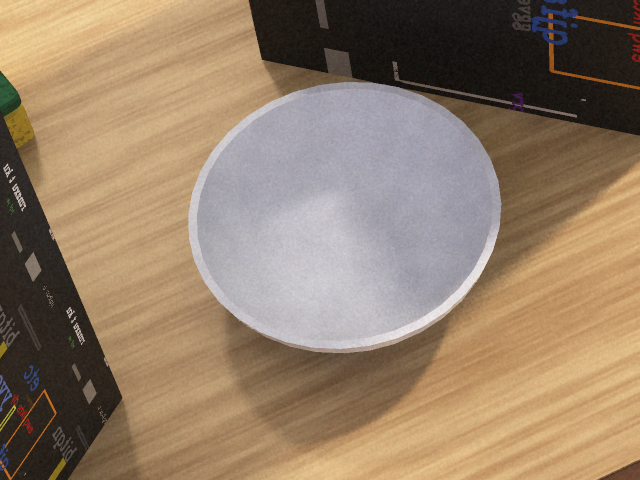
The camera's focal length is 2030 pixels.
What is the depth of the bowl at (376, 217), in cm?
69.2
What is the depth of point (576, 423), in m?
0.673
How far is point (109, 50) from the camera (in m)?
0.776
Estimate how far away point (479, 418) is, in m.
0.678
